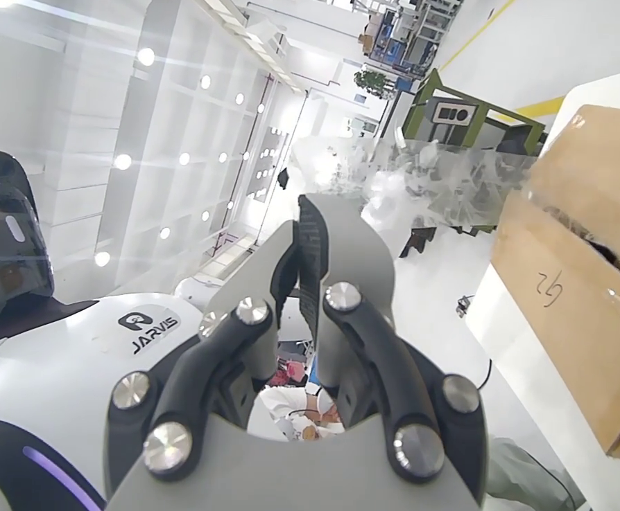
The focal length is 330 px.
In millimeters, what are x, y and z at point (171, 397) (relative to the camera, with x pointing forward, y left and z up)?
(66, 27, -28)

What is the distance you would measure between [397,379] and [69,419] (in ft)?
1.099

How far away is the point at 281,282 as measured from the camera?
10.4cm

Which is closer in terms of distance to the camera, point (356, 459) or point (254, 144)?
point (356, 459)

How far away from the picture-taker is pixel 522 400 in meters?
0.561

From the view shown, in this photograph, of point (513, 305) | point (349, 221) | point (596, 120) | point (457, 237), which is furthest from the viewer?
point (457, 237)

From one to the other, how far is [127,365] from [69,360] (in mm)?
53

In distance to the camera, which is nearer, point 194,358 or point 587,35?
point 194,358

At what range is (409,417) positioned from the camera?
0.064 metres

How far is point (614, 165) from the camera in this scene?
0.960 feet

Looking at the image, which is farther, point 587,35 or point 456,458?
point 587,35

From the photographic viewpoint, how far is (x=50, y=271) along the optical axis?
45.1 cm

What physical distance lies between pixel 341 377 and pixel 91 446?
0.305m

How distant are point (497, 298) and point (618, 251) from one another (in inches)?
19.12

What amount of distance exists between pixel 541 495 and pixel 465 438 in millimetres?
1099

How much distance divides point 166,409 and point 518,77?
3.032 m

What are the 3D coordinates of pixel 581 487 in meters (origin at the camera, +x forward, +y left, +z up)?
(0.407, -0.343, -0.296)

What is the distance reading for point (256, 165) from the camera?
7.130 m

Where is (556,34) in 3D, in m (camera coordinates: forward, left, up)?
(1.887, -1.610, 1.430)

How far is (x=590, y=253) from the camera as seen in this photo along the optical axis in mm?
298

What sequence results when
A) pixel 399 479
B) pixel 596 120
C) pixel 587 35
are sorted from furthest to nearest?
pixel 587 35, pixel 596 120, pixel 399 479

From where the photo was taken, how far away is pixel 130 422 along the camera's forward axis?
6.6 centimetres

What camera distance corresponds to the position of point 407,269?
3.349 meters
